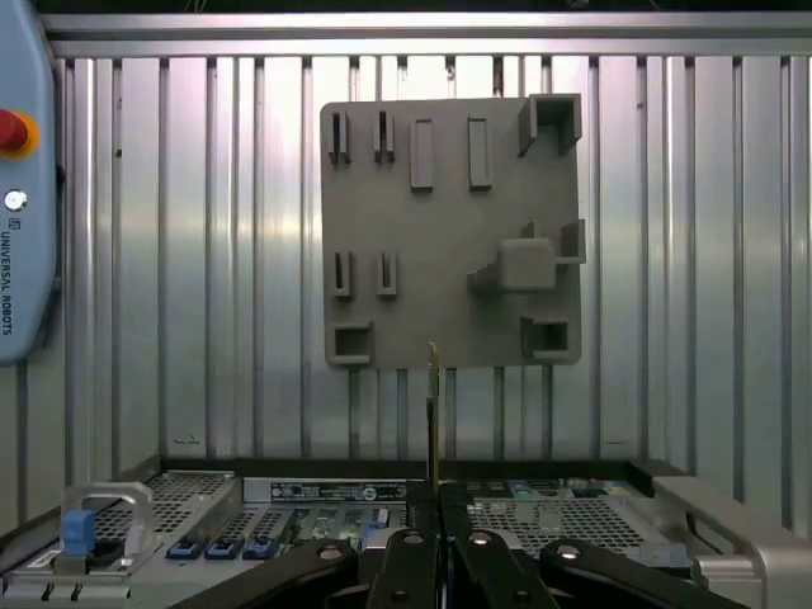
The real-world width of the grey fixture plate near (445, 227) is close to 20.1 centimeters.
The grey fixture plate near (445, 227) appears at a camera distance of 40.7 centimeters.
